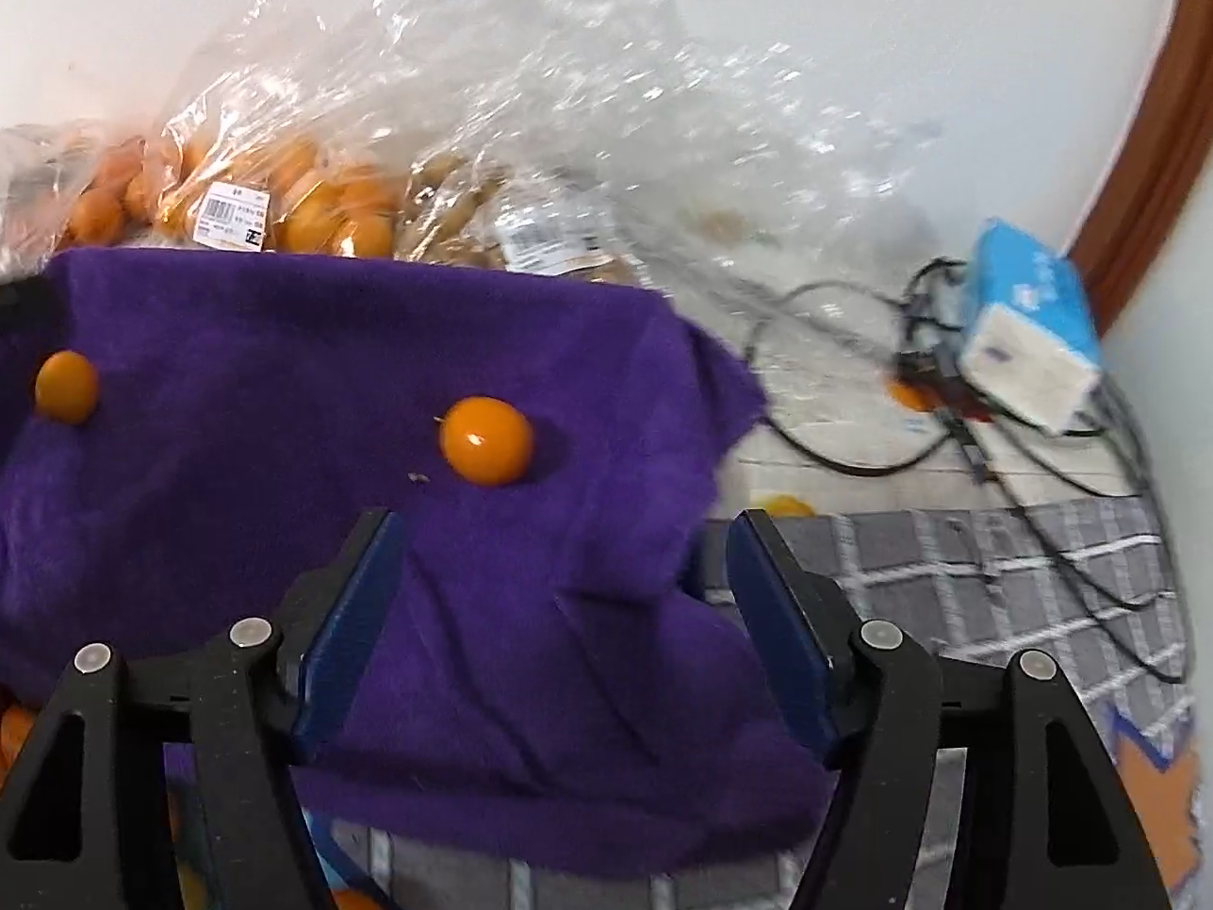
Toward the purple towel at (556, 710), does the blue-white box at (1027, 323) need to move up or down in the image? down
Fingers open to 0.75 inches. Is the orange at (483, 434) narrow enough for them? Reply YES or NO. NO
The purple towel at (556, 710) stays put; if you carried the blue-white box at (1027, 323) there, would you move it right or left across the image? left
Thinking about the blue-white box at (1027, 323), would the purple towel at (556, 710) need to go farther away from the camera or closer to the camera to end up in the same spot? farther
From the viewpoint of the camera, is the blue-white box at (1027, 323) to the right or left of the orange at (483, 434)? right
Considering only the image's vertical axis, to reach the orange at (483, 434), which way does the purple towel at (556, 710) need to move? up
